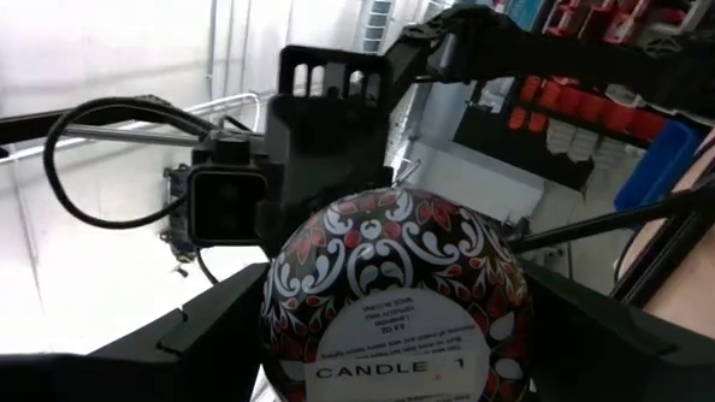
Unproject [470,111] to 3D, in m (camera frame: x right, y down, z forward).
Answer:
(1.274, -1.015, 4.499)

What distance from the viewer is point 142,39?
7.026 ft

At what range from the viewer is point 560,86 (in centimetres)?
236.7

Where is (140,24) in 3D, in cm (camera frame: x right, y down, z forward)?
(-117.6, -95.4, 209.8)

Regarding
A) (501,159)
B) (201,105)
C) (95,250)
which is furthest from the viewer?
(501,159)

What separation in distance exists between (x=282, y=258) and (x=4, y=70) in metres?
2.29

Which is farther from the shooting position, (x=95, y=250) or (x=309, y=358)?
(x=95, y=250)

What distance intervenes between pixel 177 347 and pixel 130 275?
2988 mm

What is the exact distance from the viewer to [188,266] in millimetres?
3027

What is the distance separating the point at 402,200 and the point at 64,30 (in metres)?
2.36

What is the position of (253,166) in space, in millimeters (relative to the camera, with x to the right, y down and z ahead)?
(-61, -20, 230)

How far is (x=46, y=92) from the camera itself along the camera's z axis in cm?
184.5

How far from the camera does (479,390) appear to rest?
0.261ft

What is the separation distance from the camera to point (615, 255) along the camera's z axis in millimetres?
2979

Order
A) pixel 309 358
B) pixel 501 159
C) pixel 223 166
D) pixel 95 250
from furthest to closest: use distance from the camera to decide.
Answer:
pixel 501 159 → pixel 95 250 → pixel 223 166 → pixel 309 358

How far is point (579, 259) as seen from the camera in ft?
12.40

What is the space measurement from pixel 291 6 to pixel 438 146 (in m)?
2.78

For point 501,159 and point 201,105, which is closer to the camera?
point 201,105

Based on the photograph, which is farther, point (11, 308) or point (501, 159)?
point (501, 159)

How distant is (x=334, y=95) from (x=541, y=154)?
4.69 meters

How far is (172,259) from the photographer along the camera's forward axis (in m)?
2.85

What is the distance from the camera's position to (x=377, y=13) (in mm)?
3476
